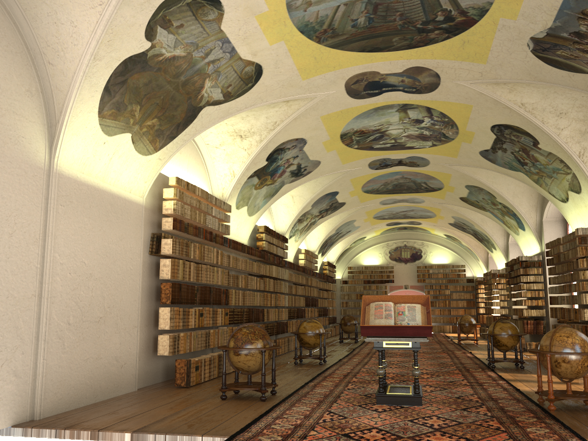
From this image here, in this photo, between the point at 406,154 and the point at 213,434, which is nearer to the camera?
the point at 213,434

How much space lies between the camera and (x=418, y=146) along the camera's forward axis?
19305 mm

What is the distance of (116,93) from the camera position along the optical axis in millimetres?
9727

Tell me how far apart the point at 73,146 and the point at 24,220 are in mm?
1671

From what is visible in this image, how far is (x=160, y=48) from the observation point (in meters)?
9.64

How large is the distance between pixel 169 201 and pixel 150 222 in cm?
67

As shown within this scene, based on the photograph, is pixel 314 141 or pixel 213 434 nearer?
pixel 213 434

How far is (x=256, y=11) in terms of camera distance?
32.6 ft

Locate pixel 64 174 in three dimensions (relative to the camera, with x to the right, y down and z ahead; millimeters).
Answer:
(-3971, -792, 9356)

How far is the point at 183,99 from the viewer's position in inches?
447

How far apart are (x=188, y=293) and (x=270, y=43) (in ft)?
19.8

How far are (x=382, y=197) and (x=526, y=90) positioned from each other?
1483cm

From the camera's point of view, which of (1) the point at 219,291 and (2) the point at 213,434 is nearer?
(2) the point at 213,434

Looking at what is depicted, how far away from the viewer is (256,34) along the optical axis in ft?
34.9

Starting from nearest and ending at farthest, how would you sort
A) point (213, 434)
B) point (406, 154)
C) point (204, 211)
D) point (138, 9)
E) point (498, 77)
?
point (213, 434) < point (138, 9) < point (498, 77) < point (204, 211) < point (406, 154)

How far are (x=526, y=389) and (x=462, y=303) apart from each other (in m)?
27.5

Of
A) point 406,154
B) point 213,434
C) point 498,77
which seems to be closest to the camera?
point 213,434

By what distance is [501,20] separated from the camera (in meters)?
10.3

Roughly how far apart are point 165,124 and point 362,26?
15.1 feet

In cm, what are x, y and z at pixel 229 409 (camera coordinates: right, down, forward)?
(-111, 327, 927)

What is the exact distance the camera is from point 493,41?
36.7ft

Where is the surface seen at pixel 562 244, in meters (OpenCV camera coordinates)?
(8.13, 0.73, 16.29)

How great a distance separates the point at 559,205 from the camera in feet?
57.7
